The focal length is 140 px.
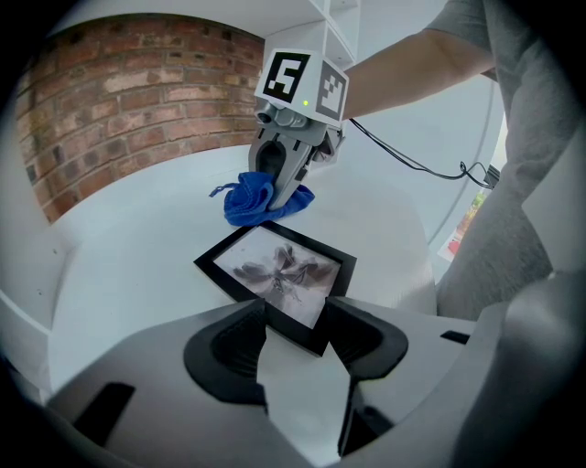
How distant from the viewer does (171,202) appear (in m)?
0.248

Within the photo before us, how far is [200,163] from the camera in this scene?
13.15 inches

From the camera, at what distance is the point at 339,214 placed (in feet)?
0.808

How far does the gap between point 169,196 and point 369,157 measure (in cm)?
73.8

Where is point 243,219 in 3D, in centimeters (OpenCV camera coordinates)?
(-6.2, -1.5, 16.2)

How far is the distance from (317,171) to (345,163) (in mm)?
222

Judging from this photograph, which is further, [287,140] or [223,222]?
[223,222]

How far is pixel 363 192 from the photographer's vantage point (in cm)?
35.2

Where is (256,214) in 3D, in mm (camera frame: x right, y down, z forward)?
(-46, -22, 167)

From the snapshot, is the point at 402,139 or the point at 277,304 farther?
the point at 402,139

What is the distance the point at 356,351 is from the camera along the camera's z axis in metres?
0.064

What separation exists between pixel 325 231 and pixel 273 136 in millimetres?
152

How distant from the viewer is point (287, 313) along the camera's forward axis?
10.6 cm

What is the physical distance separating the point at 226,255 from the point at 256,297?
6.4 cm

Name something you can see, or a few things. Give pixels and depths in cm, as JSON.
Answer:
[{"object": "cloth", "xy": [256, 199], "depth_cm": 15.4}]

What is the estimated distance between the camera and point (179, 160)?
28.5 cm

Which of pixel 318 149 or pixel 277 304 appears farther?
pixel 318 149

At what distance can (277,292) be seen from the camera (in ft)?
0.395
